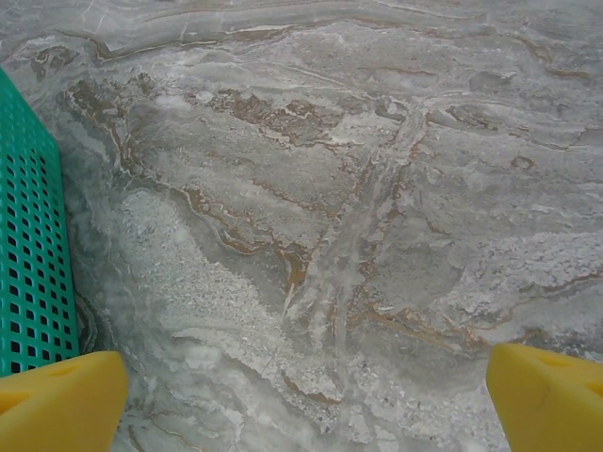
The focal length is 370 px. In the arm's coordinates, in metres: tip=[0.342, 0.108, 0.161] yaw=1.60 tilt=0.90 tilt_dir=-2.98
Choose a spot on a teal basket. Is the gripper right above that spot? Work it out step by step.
Teal basket: pixel (28, 235)
Spot straight below the gripper: (344, 386)
Error right in the image ≈ -0.192 m
Error up in the image ≈ 0.089 m
Image right, in the arm's axes = (cos(yaw), sin(yaw)) = (cos(1.60), sin(1.60)) = (-0.029, 1.000)
Image up, in the arm's axes = (-sin(yaw), cos(yaw)) = (-1.000, -0.029)
Move = error right * image right + error up * image up = -0.192 * (-0.029, 1.000) + 0.089 * (-1.000, -0.029) = (-0.083, -0.195) m
Goal = tip + move = (0.342, 0.108) + (-0.083, -0.195) = (0.259, -0.087) m
Distance to move = sqrt((-0.083)^2 + (-0.195)^2) = 0.212 m
Lined up (within 0.02 m)? 0.212 >= 0.02, so no
